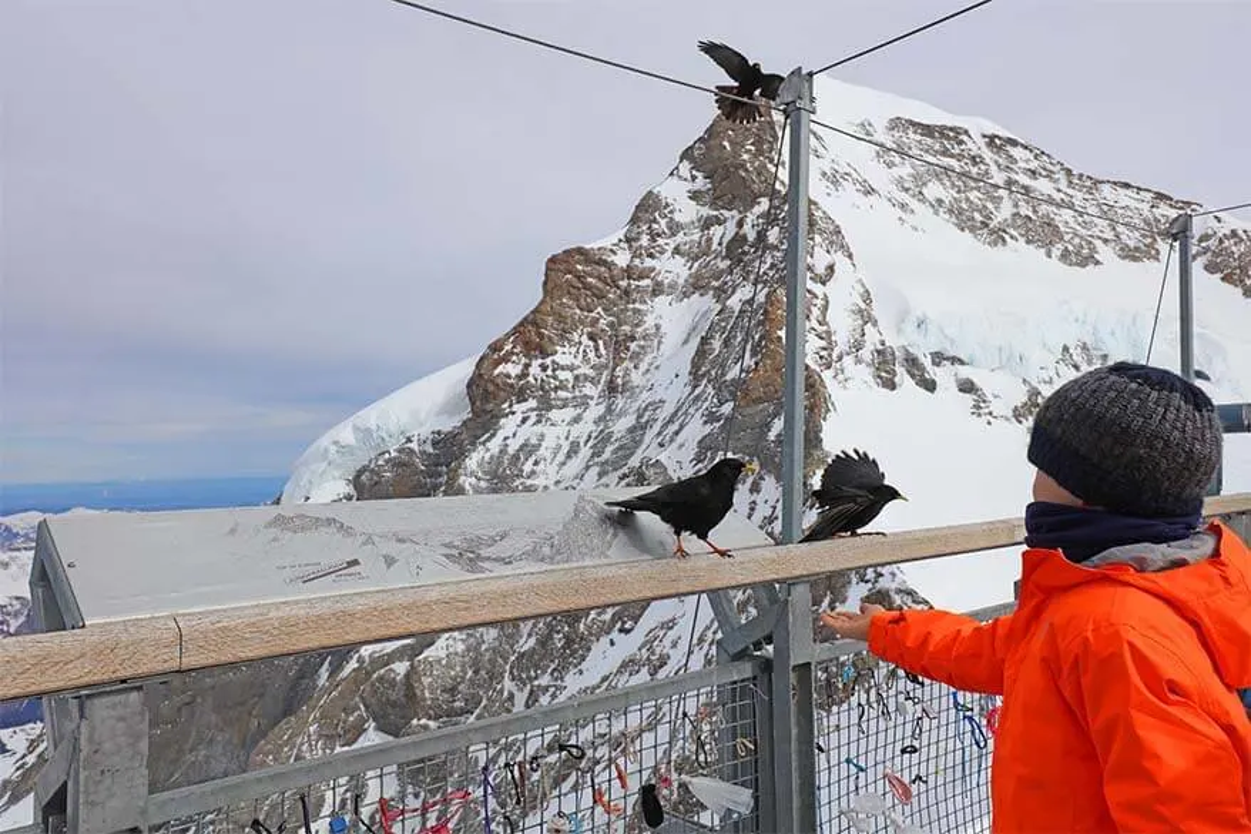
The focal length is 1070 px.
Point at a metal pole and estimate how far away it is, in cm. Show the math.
Location: (795, 312)
Opposite edges: (791, 539), (800, 69)
Size in the image = sqrt((800 - 791)^2 + (539 - 69)^2) = 470 px
Actual size ≈ 118.6 cm
Distance = focal length * actual size / size in the image = 1070 * 118.6 / 470 = 270.0 cm
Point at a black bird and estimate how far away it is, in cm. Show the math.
Location: (693, 502)
Opposite edges: (607, 505), (755, 469)
Size in the image = sqrt((755 - 607)^2 + (505 - 469)^2) = 152 px
Actual size ≈ 34.9 cm
Distance = focal length * actual size / size in the image = 1070 * 34.9 / 152 = 245.7 cm
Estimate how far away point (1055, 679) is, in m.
1.746
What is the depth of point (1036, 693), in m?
1.758
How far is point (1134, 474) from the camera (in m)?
1.829
